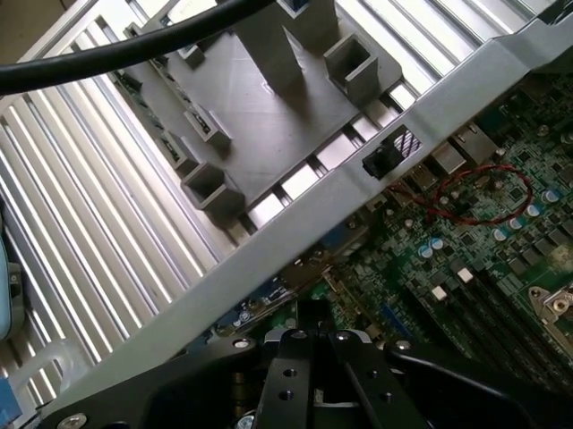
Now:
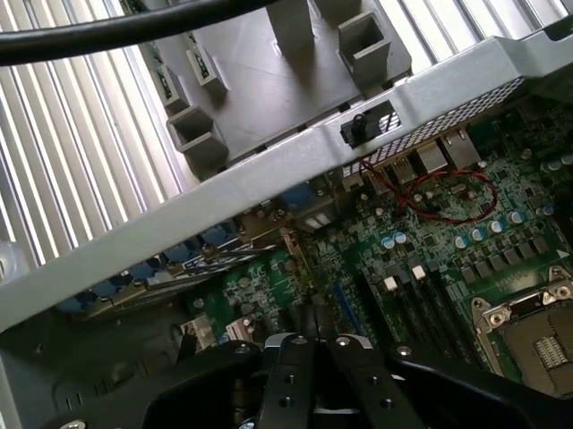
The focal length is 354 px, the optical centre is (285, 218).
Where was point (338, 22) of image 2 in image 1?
[322, 51]
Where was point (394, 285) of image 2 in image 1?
[443, 294]
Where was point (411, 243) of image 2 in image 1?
[449, 246]
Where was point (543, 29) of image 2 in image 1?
[537, 17]
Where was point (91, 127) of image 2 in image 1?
[110, 204]
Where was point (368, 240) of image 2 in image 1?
[405, 253]
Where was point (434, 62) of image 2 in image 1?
[425, 64]
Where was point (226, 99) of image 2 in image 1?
[232, 148]
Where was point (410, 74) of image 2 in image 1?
[404, 82]
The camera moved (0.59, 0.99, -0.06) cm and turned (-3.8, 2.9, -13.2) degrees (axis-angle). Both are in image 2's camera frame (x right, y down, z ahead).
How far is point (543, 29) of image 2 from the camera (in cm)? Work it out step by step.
Same point in image 1: (537, 17)
Lens distortion: small
Corrected for the turn = (537, 17) rotated by (3.8, -2.9, 13.2) degrees = (560, 55)
Disparity in y = 55 - 29 = 26 px
Pixels from centre = 55 - 218 = -163 px
Depth = (focal length · move down - pixels from centre · move ahead) / disparity = (354 · 0.99 - (-163) · (-0.06)) / 26 = (350.46 - 9.78) / 26 = 340.68 / 26 = 13.1 cm
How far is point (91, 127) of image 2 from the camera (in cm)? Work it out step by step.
Same point in image 1: (110, 204)
Lens distortion: small
Corrected for the turn = (110, 204) rotated by (3.8, -2.9, 13.2) degrees = (97, 137)
Disparity in y = 137 - 127 = 10 px
Pixels from centre = 137 - 218 = -81 px
Depth = (focal length · move down - pixels from centre · move ahead) / disparity = (354 · 0.99 - (-81) · (-0.06)) / 10 = (350.46 - 4.86) / 10 = 345.6 / 10 = 34.6 cm
